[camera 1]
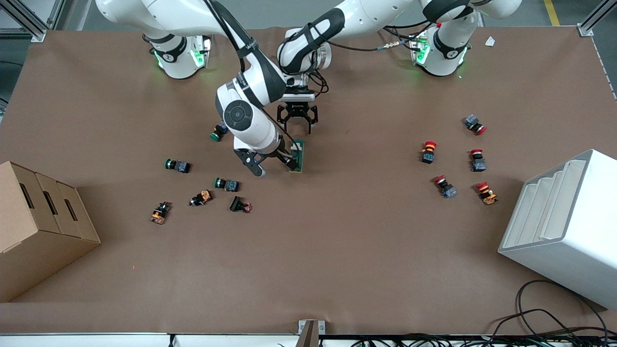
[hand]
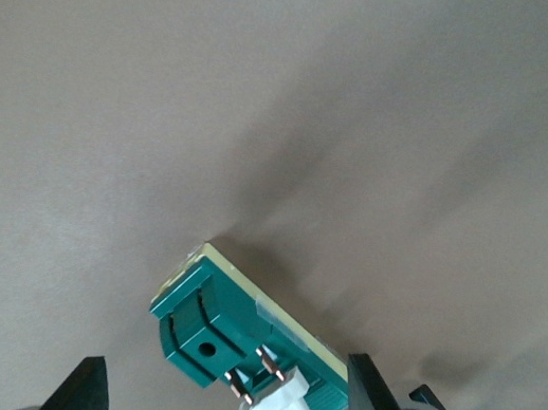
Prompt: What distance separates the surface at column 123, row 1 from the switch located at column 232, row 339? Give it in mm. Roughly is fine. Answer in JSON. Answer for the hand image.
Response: {"estimate_mm": 167}

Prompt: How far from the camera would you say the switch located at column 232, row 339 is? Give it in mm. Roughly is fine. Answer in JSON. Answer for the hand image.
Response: {"estimate_mm": 194}

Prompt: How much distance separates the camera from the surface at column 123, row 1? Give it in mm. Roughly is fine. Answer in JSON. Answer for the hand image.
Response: {"estimate_mm": 188}

